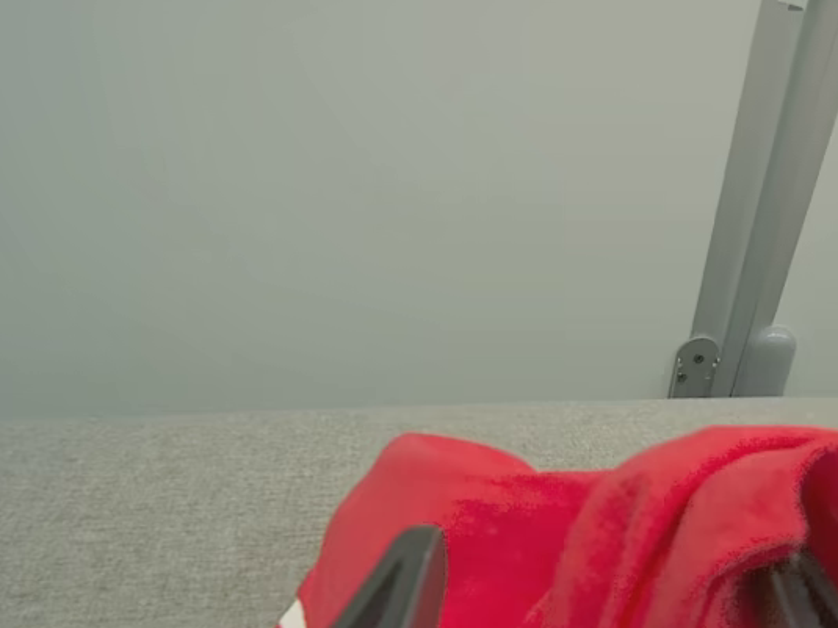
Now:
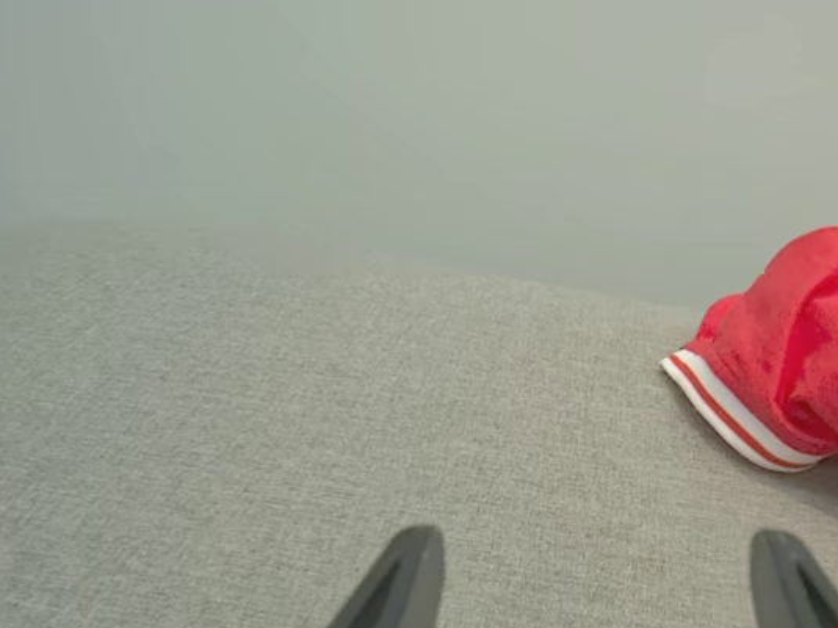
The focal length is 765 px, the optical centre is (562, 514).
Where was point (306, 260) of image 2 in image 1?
out of view
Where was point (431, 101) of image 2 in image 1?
[59, 135]
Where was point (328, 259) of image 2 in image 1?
out of view
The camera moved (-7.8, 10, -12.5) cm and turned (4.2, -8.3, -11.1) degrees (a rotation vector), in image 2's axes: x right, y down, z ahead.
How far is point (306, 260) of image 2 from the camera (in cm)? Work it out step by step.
In image 1: out of view, so can't triangulate
Depth ≈ 37.4 cm
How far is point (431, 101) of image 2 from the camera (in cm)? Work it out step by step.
In image 1: (59, 135)
Lens distortion: too large to triangulate
Depth ≈ 61.3 cm
